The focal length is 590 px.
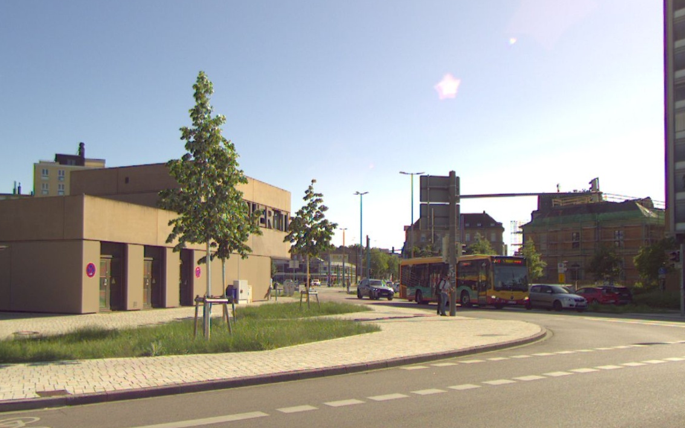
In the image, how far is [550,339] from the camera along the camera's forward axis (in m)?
14.6

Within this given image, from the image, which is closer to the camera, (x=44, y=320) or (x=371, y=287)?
(x=44, y=320)

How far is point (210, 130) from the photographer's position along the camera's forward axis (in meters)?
13.6

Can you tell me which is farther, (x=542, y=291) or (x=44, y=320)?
(x=542, y=291)

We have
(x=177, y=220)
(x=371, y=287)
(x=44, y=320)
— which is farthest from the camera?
(x=371, y=287)

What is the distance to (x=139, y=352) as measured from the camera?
35.3 feet

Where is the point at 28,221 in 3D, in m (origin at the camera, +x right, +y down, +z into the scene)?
(-12.87, 0.27, 22.97)

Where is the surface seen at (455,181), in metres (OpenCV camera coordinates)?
(4.99, -1.39, 28.12)

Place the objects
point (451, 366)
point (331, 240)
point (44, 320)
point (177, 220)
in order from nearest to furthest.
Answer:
1. point (451, 366)
2. point (177, 220)
3. point (44, 320)
4. point (331, 240)

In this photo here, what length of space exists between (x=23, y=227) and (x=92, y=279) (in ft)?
12.2

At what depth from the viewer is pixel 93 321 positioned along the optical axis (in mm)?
17310

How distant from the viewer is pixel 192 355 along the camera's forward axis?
10.3m

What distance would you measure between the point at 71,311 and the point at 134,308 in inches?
107

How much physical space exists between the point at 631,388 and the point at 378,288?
144 feet

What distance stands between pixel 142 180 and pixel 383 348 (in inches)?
954

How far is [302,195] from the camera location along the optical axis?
27205 millimetres

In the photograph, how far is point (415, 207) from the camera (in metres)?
27.4

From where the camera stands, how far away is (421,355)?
11.3 meters

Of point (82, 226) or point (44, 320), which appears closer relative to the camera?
point (44, 320)

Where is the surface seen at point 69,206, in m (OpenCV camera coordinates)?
(-10.76, -0.35, 22.43)

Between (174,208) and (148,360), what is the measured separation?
15.5 feet

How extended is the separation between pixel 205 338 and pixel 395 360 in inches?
156

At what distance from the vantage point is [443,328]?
1676 cm
